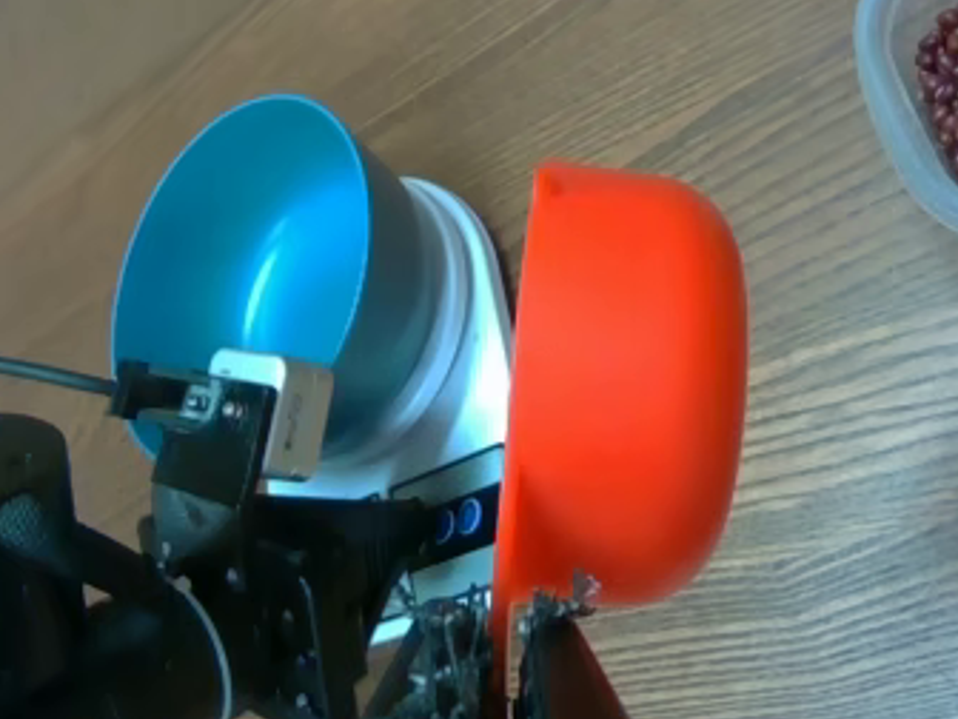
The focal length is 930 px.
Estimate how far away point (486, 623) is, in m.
0.09
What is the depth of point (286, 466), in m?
0.31
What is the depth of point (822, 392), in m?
0.34
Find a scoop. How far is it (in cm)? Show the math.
Location: (614, 378)
Opposite edges: (515, 383), (745, 402)
Size in the image = sqrt((745 - 515)^2 + (402 - 383)^2) = 231 px
Actual size ≈ 2.8 cm
Depth = focal length * actual size / size in the image = 930 * 2.8 / 231 = 11.3 cm
